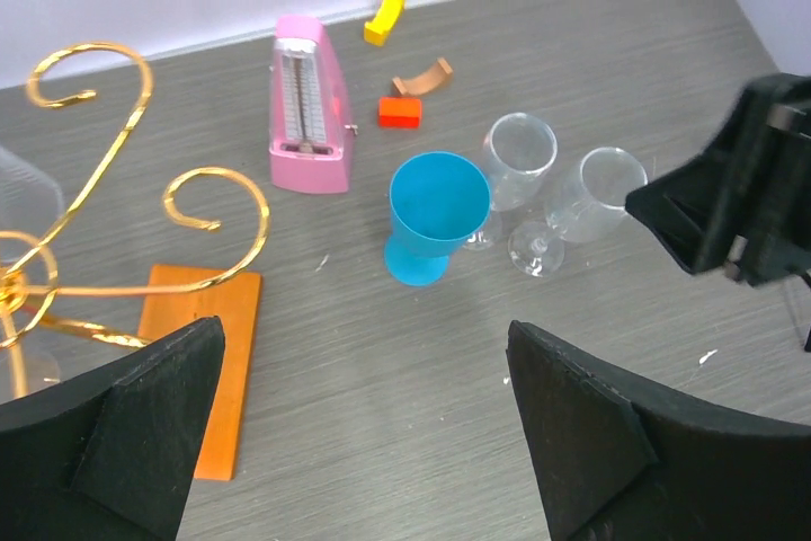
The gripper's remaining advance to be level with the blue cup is 27.1 cm.
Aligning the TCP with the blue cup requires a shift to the right.
